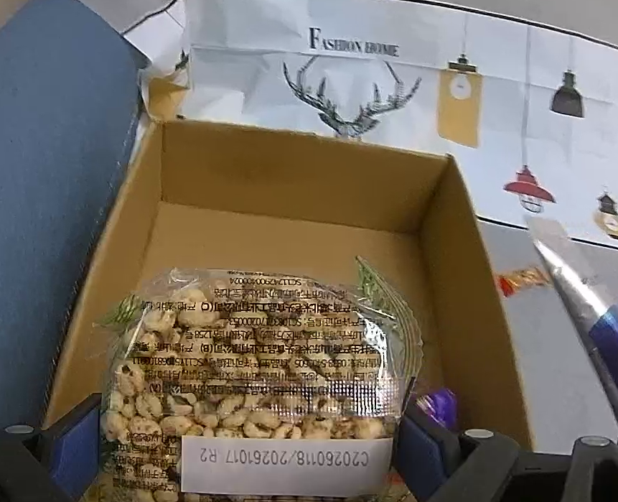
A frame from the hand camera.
Q1. i need the depth for point column 489, row 261
(in meters) Use a full sentence.
A1. Measured from the camera, point column 489, row 261 is 0.385 m away.

Q2. How far is point column 501, row 57 from me, looking through this camera in meters? Use a full sentence.
A2. The depth of point column 501, row 57 is 0.667 m.

Q3. Please estimate how far point column 95, row 175 lies from point column 363, row 410. (in meters) Use a full sentence.
A3. The direct distance between point column 95, row 175 and point column 363, row 410 works out to 0.390 m.

Q4. Compute the depth of point column 529, row 393 in camera coordinates. (in meters) Use a full sentence.
A4. Looking through the camera, point column 529, row 393 is about 0.459 m away.

Q5. Between point column 529, row 393 and point column 596, row 398, how far is it in meters? Use a full sentence.
A5. Going straight from point column 596, row 398 to point column 529, row 393 covers 0.080 m.

Q6. Is the distance from the camera to point column 95, row 175 smaller than the distance from the camera to point column 363, row 410? Write 1 for yes and 0 for no.
A6. 0

Q7. Check whether the distance from the camera to point column 596, row 398 exceeds 1 m. Write 1 for yes and 0 for no.
A7. 0

Q8. Point column 501, row 57 and point column 92, row 368: distance in meters? Use a full sentence.
A8. The distance separating point column 501, row 57 and point column 92, row 368 is roughly 0.635 m.

